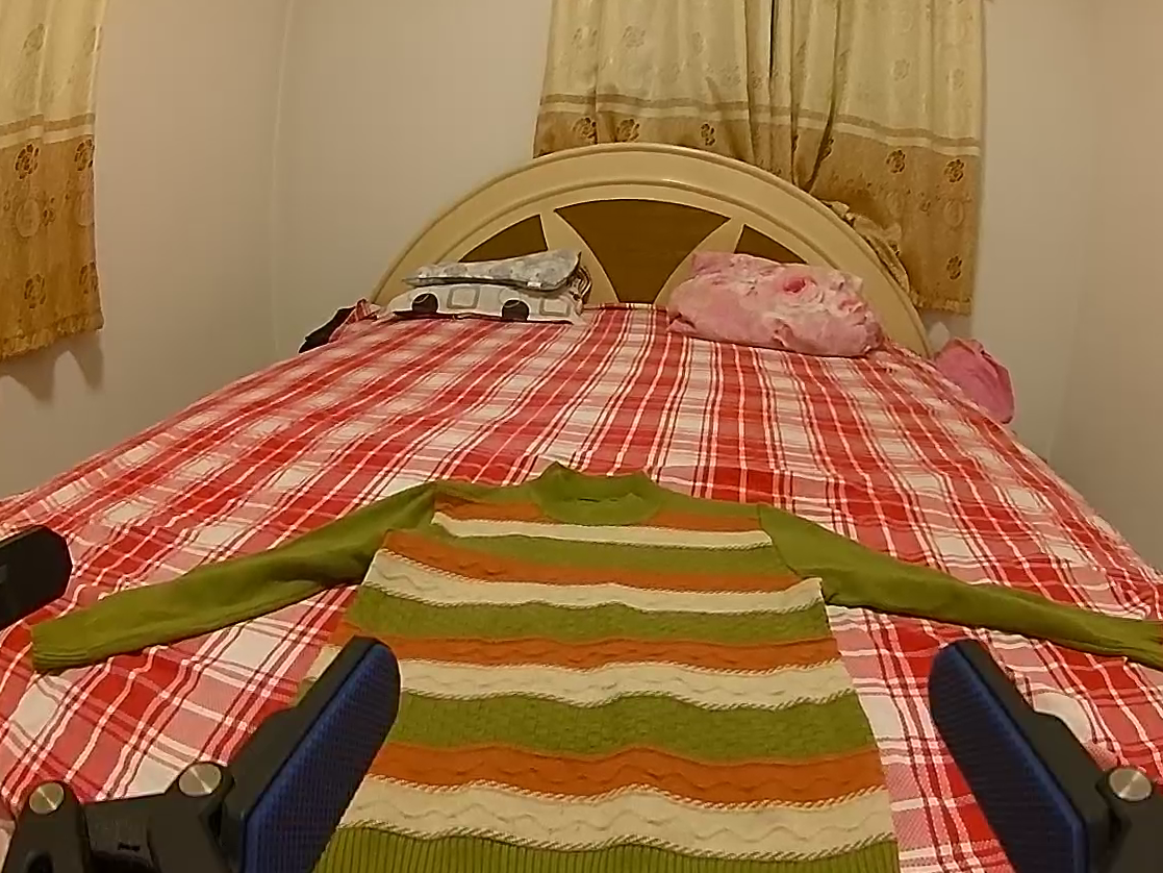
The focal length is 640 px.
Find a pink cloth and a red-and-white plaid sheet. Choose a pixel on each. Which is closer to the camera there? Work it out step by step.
Pink cloth: pixel (733, 298), depth ≈ 165.6 cm
Red-and-white plaid sheet: pixel (877, 449), depth ≈ 95.8 cm
Depths: 95.8 < 165.6
Answer: red-and-white plaid sheet
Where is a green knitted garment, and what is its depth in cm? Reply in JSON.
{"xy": [629, 764], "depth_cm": 34.8}
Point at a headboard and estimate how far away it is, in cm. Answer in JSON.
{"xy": [629, 204], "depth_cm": 192.9}
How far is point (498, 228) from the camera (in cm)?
198.8
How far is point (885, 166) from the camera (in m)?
1.848
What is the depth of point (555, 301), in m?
1.781
